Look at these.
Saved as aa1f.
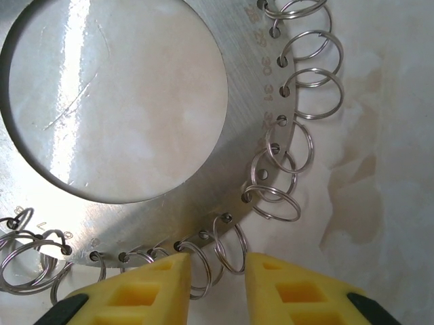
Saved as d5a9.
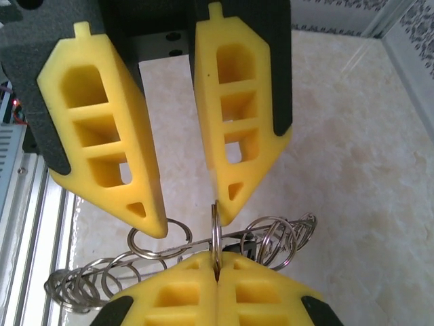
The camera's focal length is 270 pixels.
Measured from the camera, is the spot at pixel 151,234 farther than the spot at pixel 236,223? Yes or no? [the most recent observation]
No
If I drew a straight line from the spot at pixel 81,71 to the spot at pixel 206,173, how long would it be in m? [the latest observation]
0.371 m
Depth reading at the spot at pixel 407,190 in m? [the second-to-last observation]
0.118 m
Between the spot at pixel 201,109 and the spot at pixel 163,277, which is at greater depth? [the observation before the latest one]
The spot at pixel 201,109
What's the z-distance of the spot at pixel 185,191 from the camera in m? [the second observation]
0.420 m
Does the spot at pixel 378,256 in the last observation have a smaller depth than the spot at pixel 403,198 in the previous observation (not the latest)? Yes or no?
No
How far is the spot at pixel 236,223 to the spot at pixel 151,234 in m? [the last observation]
0.336 m
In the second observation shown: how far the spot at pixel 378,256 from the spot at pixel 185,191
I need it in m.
0.334 m
